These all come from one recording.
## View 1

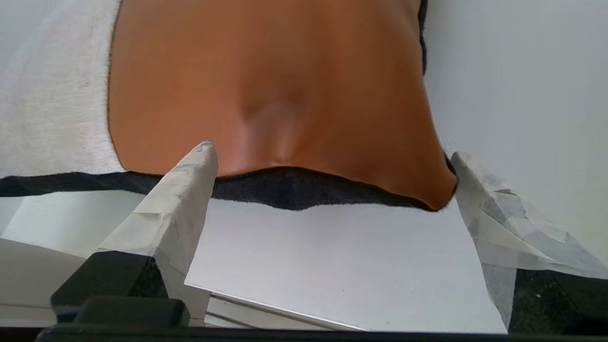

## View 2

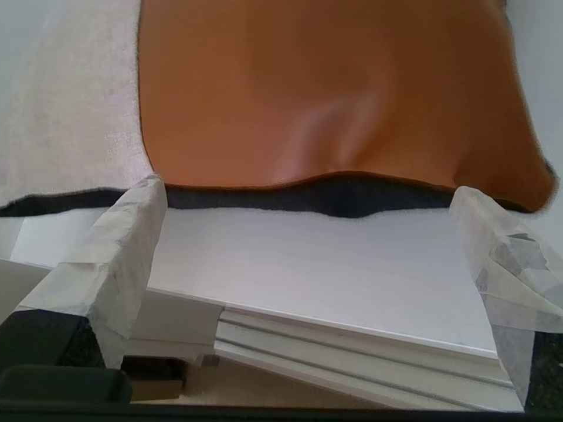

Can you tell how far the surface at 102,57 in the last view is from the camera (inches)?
8.9
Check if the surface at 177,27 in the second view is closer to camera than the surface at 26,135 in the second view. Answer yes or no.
yes
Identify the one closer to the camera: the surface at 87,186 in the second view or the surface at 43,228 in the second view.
surface at 87,186 in the second view
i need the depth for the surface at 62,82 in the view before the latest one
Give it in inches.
7.9
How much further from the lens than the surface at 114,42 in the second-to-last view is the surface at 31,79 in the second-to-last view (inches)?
1.4
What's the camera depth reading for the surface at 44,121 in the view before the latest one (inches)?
8.2
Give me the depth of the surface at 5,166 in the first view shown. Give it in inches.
9.0
